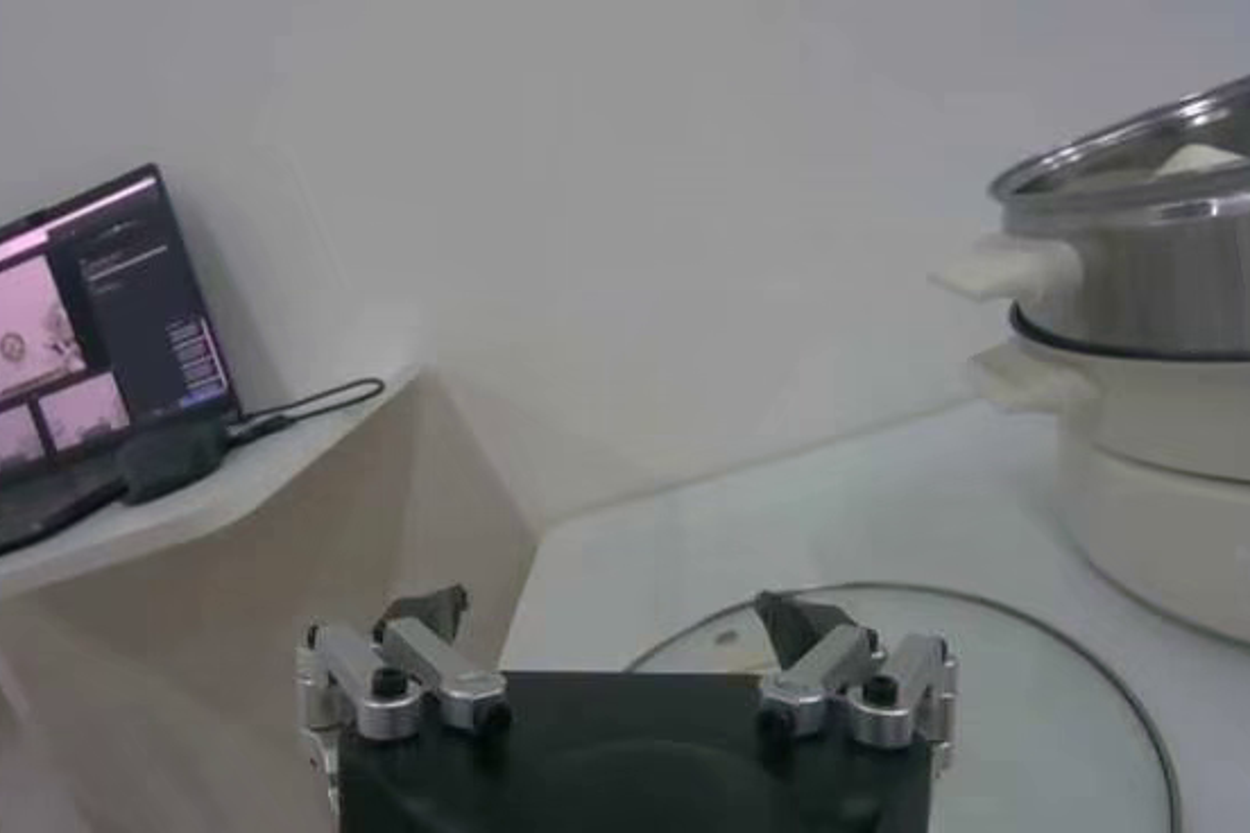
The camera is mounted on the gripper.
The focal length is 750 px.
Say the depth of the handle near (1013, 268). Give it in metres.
Estimated at 0.342 metres.
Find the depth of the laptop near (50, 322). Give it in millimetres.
The camera is 726 millimetres from the laptop near (50, 322).
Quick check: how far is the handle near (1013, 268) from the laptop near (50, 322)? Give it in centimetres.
I'd say 82.0 centimetres.
